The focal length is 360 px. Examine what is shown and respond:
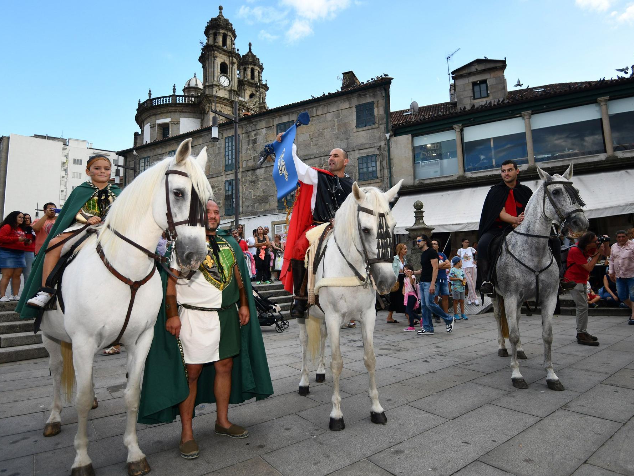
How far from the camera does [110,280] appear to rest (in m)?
2.55

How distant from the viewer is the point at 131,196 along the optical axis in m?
2.60

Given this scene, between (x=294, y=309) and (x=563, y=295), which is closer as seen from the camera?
(x=294, y=309)

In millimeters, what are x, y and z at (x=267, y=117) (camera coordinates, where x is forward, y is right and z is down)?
(23046, -3189, -7787)

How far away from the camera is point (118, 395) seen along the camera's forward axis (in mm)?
4258

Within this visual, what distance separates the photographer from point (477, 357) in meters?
5.69

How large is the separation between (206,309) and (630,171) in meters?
18.5

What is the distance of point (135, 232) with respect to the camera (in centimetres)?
256

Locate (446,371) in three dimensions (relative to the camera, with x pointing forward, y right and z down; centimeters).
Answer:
(494, 178, 184)

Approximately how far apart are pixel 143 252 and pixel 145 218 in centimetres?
25

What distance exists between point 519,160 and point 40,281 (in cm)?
1886

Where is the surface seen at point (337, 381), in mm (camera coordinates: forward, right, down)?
(3399, 195, 1362)

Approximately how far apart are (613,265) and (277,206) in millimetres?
16626

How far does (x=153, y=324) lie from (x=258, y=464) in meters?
1.30

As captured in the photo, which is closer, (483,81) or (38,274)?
(38,274)

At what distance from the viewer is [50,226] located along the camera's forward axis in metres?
6.58

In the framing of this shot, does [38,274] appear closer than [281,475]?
No

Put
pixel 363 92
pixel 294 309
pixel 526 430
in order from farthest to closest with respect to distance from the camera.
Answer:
pixel 363 92, pixel 294 309, pixel 526 430

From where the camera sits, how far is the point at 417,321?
30.6ft

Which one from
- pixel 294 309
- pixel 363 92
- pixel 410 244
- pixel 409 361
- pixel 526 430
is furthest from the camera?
pixel 363 92

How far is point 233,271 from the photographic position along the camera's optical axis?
127 inches

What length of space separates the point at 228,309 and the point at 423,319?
5.88m

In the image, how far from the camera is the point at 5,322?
22.3ft
